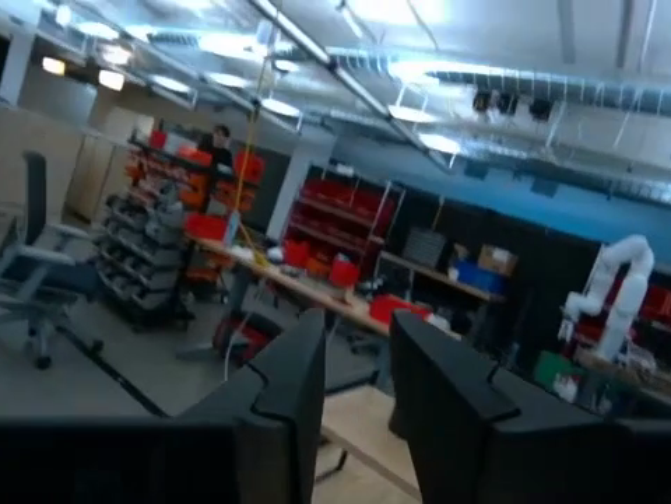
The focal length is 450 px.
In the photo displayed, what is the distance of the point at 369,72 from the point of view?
4016 mm

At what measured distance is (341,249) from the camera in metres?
4.54

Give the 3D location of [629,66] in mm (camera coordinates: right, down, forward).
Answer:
(1902, -1198, 2955)

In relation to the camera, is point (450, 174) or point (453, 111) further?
point (450, 174)

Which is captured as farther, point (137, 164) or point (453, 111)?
point (453, 111)

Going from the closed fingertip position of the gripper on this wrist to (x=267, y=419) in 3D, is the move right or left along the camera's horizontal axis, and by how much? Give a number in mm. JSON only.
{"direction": "left", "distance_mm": 16}

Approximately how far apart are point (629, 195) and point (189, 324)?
13.009 ft

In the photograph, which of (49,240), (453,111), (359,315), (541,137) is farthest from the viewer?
(453,111)

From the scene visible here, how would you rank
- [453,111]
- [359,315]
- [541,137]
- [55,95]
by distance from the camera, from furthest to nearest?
[55,95]
[453,111]
[541,137]
[359,315]

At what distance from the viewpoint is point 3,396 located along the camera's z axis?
6.085 ft

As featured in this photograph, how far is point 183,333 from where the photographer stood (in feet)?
10.62

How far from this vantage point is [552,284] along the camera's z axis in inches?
157.49

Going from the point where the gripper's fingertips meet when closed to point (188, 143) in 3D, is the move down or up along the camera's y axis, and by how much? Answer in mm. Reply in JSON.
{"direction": "up", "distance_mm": 775}

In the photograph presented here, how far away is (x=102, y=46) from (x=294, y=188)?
2.58 m

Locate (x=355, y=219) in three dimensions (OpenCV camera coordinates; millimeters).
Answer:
(201, -330, 4584)

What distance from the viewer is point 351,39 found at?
3.81 m

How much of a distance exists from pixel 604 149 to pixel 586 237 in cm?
87.5

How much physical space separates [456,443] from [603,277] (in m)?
2.43

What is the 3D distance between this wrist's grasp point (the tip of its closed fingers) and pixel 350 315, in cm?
209.8

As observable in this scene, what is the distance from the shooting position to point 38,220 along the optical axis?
2.23 meters

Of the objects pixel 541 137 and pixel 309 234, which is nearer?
pixel 541 137

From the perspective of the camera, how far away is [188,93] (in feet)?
16.53

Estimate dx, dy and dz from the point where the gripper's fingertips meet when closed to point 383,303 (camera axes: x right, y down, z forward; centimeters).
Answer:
(23.0, 23.3, 214.1)

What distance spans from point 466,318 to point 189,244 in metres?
2.49

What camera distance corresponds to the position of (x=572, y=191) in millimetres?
4343

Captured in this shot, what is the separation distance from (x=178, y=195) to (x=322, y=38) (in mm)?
1986

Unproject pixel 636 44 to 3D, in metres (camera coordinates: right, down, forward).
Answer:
(1.804, -1.243, 2.738)
